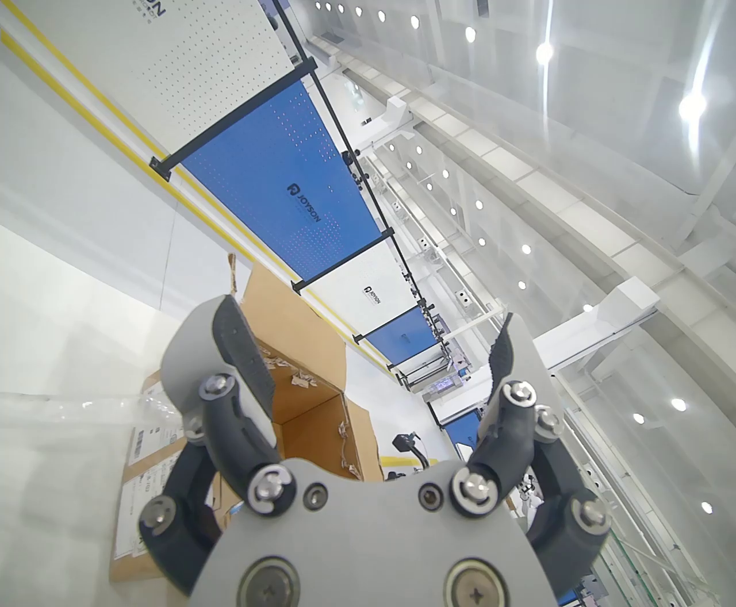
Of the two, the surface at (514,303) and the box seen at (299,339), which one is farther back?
The surface at (514,303).
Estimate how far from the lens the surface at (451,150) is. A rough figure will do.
Approximately 9.1 metres.
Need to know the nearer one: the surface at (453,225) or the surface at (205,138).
The surface at (205,138).
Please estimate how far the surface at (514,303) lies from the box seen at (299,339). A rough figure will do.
Approximately 9.0 metres.
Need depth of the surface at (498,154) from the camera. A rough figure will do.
Approximately 8.1 metres.
